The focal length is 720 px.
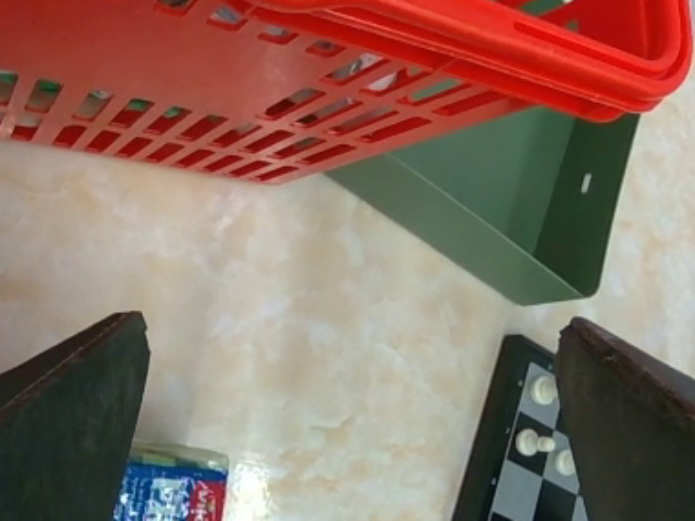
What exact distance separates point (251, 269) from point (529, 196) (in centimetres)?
21.9

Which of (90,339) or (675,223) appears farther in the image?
(675,223)

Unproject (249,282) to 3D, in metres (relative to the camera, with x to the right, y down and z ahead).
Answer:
(-0.054, 0.012, 0.392)

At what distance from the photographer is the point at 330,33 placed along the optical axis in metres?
0.17

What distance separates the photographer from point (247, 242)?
15.59 inches

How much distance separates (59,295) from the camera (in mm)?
343

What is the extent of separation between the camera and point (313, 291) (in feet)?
1.35

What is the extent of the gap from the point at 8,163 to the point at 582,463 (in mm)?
305

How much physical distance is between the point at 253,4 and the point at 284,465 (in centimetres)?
27.9

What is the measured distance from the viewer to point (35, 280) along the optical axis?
338 millimetres

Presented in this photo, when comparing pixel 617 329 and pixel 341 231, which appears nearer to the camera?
pixel 341 231

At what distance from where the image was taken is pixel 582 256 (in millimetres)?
450

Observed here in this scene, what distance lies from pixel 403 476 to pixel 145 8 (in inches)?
12.26

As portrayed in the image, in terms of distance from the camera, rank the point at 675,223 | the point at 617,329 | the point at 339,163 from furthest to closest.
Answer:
the point at 675,223 → the point at 617,329 → the point at 339,163

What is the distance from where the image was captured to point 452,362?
45.0 centimetres

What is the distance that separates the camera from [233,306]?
1.265 ft

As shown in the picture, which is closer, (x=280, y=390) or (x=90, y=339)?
(x=90, y=339)

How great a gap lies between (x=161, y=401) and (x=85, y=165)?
0.410ft

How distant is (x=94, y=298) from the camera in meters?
0.35

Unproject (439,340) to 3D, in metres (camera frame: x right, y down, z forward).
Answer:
(0.057, 0.050, 0.448)

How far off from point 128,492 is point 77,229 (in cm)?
14.0

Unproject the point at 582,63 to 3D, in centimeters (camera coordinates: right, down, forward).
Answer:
(6.3, -5.3, 18.9)

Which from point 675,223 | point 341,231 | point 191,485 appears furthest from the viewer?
point 675,223
